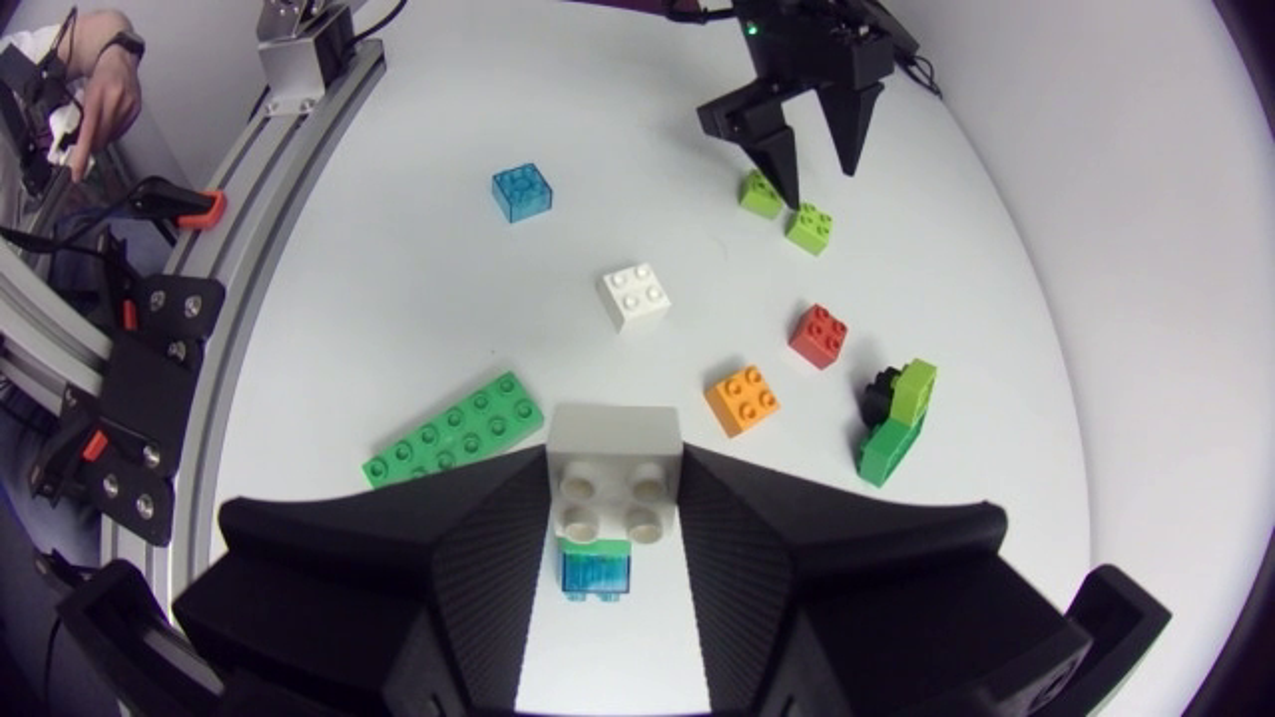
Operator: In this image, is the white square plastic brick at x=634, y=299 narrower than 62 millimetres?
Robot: Yes.
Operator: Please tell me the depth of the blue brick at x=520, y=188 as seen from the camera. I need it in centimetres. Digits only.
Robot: 28.3
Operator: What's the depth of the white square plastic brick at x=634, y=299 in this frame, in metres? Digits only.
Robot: 0.263
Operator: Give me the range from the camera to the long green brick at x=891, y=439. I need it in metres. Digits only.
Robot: 0.247
